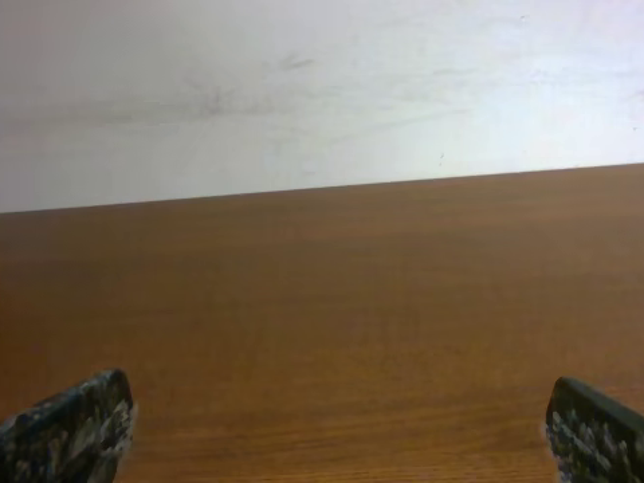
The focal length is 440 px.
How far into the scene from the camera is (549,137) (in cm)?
58.2

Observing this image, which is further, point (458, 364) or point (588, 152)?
point (588, 152)

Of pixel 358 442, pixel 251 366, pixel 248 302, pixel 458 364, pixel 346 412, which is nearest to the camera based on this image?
pixel 358 442

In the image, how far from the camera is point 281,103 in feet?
1.904

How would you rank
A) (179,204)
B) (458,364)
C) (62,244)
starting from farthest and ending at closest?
(179,204)
(62,244)
(458,364)

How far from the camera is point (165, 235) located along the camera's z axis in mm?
557

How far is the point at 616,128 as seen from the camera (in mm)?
571

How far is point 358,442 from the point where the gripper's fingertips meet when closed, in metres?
0.203

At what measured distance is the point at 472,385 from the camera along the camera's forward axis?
30.0 cm

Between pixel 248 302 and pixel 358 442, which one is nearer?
pixel 358 442

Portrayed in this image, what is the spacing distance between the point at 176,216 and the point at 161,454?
0.372m

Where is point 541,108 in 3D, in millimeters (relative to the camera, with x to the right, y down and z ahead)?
(294, -179, 563)

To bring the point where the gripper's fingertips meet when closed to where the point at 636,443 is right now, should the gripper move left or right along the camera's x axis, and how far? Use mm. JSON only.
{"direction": "right", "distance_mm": 45}

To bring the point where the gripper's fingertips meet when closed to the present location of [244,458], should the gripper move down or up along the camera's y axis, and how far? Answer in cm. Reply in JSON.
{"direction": "down", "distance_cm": 10.2}

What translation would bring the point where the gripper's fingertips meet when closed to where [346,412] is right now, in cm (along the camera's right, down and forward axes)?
(1.2, 8.3, 20.0)

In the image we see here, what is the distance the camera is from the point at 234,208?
1.983ft

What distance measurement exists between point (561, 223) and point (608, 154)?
0.665ft

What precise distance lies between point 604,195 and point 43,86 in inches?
28.81

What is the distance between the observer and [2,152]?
63.2 cm

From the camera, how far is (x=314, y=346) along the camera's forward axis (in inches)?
13.92

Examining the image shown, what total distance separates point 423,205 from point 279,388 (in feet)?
1.051

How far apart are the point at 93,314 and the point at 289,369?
21.5cm

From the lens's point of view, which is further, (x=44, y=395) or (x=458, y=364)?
(x=44, y=395)

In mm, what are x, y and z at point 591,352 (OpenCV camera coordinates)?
(201, 83, 312)

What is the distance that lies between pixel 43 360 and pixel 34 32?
41.3cm

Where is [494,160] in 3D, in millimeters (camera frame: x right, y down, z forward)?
(245, -115, 603)

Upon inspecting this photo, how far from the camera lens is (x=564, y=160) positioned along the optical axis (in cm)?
59.8
